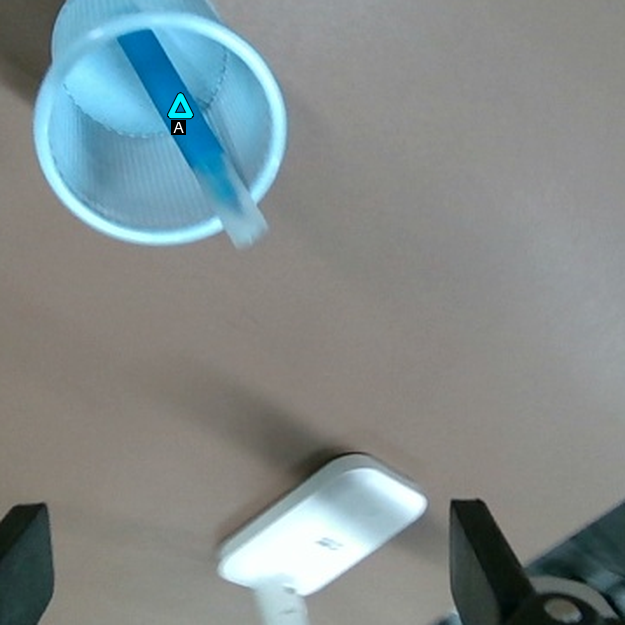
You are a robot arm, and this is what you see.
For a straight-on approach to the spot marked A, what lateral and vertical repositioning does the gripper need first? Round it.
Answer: 3cm to the left; 11cm up.
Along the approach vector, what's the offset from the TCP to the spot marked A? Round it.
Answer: Approximately 12cm.
